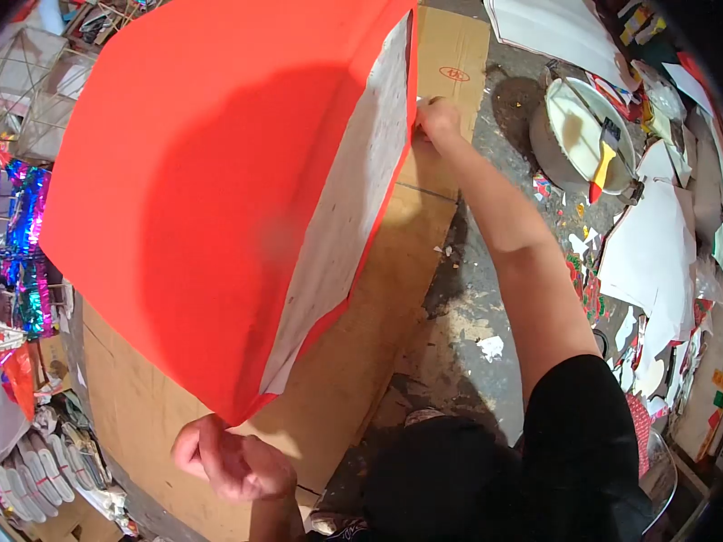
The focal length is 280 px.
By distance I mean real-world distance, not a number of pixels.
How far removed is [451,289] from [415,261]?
0.259 feet

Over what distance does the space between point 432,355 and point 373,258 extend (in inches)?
7.89

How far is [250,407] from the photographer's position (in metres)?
0.15

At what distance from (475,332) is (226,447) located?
16.73 inches

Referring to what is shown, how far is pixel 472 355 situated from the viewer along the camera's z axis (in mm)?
455

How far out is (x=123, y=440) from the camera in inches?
25.88

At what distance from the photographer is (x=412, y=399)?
0.47 metres

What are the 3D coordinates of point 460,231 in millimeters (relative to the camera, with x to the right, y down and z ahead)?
(171, -70, 455)

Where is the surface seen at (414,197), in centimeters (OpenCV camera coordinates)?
(9.2, -12.7, 46.3)

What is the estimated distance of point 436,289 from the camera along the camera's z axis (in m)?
0.47

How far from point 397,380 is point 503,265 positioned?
0.30 meters

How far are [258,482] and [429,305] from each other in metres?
0.38

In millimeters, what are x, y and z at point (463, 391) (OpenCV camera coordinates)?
(194, 219, 459)

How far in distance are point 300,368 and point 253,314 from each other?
409mm

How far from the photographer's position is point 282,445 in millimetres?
511

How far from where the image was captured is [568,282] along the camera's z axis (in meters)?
0.20

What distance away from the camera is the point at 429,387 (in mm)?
468

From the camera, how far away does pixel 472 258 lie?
45.1 cm
